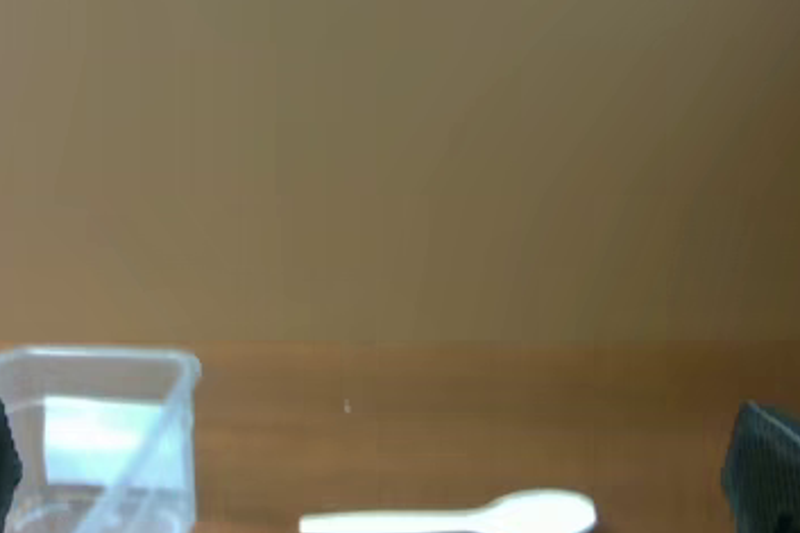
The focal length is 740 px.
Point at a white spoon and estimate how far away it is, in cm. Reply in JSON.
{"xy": [529, 520], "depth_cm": 41.4}
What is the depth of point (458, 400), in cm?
55.1
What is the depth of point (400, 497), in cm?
44.8
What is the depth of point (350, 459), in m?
0.488
